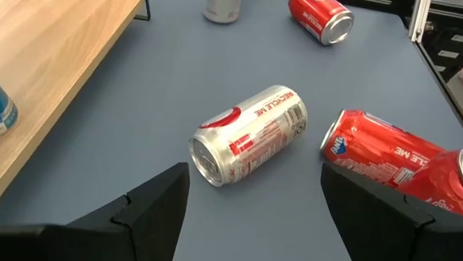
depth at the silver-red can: 9.2 inches
